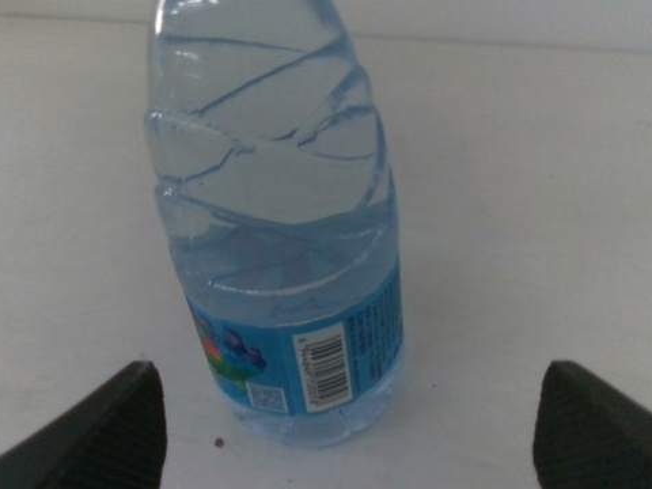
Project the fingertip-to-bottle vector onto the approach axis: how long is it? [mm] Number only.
44
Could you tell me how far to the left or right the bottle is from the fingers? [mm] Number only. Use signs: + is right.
-9
